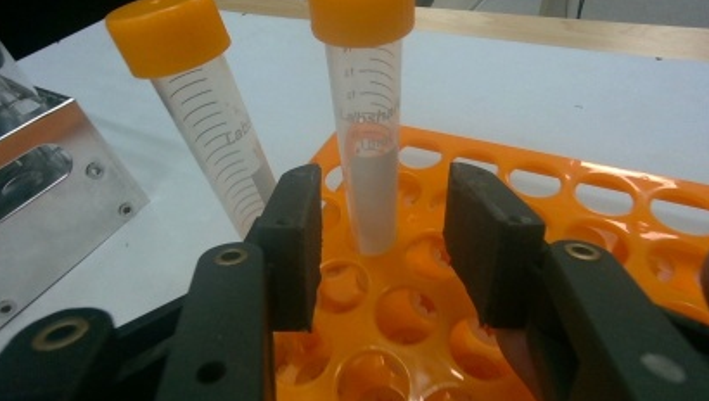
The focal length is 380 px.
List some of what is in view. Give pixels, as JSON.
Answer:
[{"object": "rack", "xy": [597, 199]}]

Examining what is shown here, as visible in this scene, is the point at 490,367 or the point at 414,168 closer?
the point at 490,367

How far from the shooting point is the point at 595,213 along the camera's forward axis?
123 mm

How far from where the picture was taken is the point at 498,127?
0.23 metres

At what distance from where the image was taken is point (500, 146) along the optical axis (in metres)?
0.15

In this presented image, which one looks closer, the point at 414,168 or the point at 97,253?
the point at 414,168

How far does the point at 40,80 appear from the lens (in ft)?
1.25

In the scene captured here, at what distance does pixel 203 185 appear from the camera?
23.6 cm

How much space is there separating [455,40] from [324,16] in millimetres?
283

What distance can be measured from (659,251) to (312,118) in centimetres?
21.3

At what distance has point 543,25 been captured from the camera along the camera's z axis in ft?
1.18

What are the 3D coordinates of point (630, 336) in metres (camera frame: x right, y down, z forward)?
(0.037, 0.018, 0.050)

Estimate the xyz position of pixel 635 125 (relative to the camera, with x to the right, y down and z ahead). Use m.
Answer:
(0.165, -0.044, 0.217)

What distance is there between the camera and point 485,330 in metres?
0.10

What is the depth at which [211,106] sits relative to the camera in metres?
0.08

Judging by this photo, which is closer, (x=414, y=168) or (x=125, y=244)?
(x=414, y=168)

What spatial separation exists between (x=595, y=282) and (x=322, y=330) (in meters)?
0.07

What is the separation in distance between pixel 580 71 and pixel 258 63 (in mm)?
262
